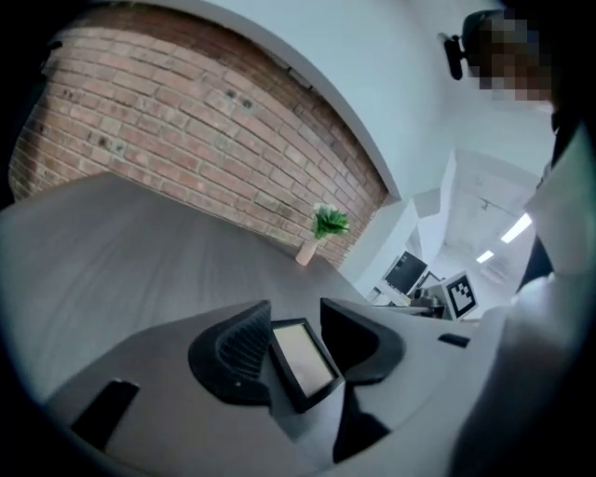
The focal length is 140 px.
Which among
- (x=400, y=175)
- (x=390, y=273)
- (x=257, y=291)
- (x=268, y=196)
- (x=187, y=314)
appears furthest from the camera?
(x=390, y=273)

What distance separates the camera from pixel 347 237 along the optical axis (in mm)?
993

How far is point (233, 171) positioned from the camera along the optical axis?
1.612 ft

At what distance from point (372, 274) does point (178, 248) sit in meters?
1.20

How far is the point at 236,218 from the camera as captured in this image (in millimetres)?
577

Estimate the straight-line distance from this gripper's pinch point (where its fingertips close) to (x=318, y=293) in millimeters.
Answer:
390

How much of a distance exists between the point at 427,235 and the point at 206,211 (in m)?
2.60

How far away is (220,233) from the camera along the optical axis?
1.433 ft

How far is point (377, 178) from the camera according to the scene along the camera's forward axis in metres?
0.87

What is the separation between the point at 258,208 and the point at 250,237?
137 mm

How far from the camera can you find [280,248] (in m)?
0.64

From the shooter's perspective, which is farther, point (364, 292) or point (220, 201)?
point (364, 292)

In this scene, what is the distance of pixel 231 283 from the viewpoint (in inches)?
10.87

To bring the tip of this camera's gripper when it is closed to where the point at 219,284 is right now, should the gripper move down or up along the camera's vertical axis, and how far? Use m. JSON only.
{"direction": "down", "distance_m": 0.046}

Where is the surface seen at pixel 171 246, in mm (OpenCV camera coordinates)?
(-274, 25, 248)

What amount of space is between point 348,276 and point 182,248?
3.421ft

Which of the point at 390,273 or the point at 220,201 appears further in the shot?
the point at 390,273

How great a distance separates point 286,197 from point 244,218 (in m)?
0.21

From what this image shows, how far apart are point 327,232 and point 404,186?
2.570ft

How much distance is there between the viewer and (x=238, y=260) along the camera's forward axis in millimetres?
370

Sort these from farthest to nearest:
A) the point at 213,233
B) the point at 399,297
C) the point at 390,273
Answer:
the point at 390,273, the point at 399,297, the point at 213,233

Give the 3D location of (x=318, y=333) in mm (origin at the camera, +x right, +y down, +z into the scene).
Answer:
(51, 226, 280)

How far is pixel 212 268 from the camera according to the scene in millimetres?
279

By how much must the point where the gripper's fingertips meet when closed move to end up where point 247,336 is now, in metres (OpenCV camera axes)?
(-0.036, 0.004, -0.043)

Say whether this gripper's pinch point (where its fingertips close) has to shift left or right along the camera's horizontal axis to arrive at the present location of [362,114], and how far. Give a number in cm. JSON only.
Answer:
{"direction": "right", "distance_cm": 27.7}

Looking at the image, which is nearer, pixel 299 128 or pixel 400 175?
pixel 299 128

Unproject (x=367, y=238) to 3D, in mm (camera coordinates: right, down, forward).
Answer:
(546, 22, 1018)
